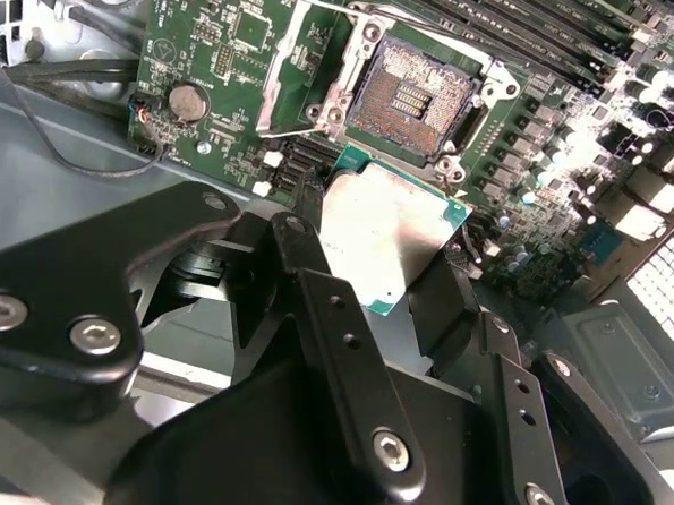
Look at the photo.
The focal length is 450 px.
> What's the camera depth reading for the surface at (161,53)? In centimeters, please.
24.0 centimeters
> If you stretched a string from the surface at (479,321) straight to the surface at (134,444), how long would it be? In centimeters, please.
8.9 centimeters
> By how much does the camera's distance to the surface at (502,111) exceed its distance to the surface at (510,404)? In centimeters, please.
16.4 centimeters
> which of the surface at (314,33) and the surface at (479,321) does the camera see from farther away
the surface at (314,33)
> Depth of the surface at (134,444) from the viewer? In centimeters, please.
6.2 centimeters
